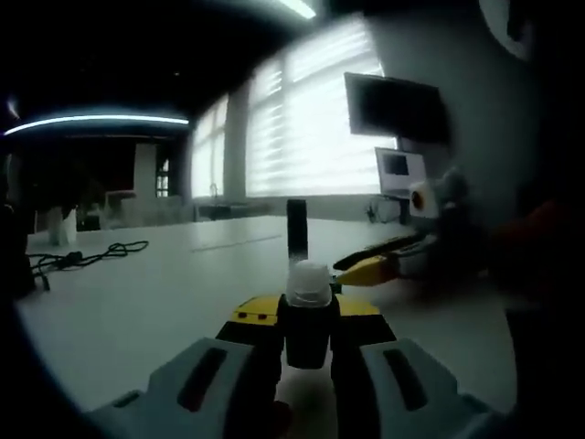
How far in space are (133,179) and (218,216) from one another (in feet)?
11.441

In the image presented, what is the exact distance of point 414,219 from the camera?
0.762ft

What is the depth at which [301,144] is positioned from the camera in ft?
5.712

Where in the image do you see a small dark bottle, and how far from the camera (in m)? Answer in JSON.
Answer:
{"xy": [308, 288], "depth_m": 0.094}

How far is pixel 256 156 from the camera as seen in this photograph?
2218 millimetres

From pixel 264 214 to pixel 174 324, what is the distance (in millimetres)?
2035

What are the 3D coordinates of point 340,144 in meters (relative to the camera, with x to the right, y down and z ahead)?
(0.335, -0.529, 1.460)

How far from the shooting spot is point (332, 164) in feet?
5.008

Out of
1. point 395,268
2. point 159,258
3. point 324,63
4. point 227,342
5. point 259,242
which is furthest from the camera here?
point 324,63

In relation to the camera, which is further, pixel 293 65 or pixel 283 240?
pixel 293 65

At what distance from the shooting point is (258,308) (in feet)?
0.298

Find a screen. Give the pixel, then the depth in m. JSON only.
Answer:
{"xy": [395, 108], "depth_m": 0.823}

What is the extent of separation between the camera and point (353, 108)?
85.2 cm

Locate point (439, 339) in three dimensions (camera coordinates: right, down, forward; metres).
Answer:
(0.132, 0.121, 0.115)

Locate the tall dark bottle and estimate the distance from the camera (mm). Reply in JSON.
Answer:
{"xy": [296, 229], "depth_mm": 290}

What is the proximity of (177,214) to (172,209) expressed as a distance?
0.055m

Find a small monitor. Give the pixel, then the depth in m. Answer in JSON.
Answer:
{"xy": [399, 169], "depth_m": 0.927}

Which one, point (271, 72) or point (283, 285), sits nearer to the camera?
point (283, 285)

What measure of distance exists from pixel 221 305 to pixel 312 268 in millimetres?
188

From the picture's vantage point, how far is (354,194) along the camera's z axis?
1400mm

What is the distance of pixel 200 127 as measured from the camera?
351.4 centimetres
